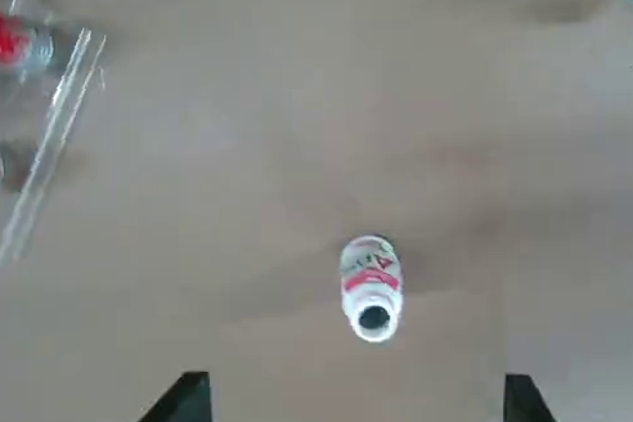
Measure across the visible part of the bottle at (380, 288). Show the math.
True size ~ 5.8 cm
Opposite edges: (342, 291), (403, 287)
Apparent size = sqrt((403 - 342)**2 + (291 - 287)**2) = 61 px
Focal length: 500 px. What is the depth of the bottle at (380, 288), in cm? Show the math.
Distance from the camera = focal length * true size / apparent size = 500 * 5.8 / 61 = 47.5 cm
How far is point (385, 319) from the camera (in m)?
0.45
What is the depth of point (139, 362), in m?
0.62
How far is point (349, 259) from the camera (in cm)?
54.1
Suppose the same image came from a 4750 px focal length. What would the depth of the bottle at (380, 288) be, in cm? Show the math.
Distance from the camera = focal length * true size / apparent size = 4750 * 5.8 / 61 = 451.6 cm
